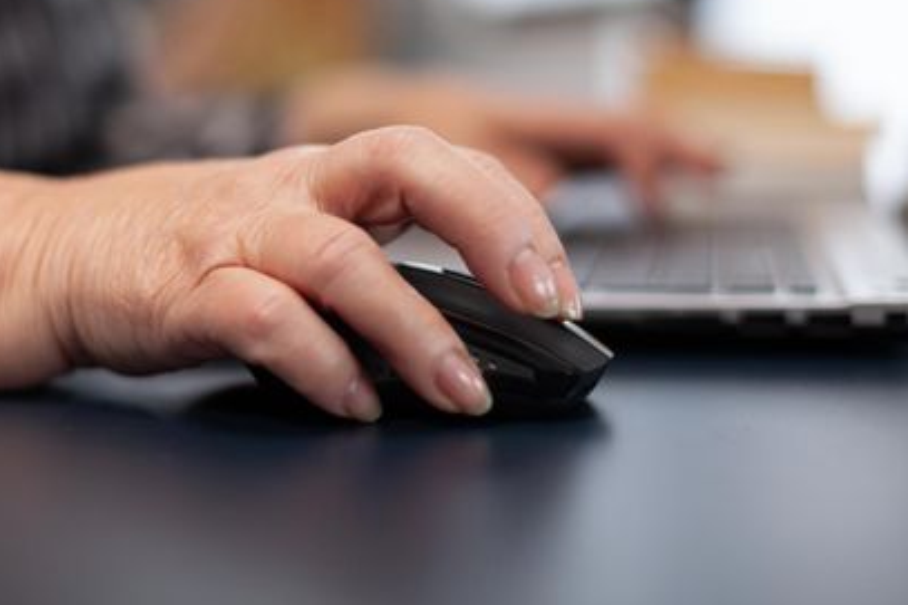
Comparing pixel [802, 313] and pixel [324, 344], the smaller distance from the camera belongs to pixel [324, 344].
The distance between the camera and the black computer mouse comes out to 52.8 cm.
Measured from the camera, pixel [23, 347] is 57.2 cm away.
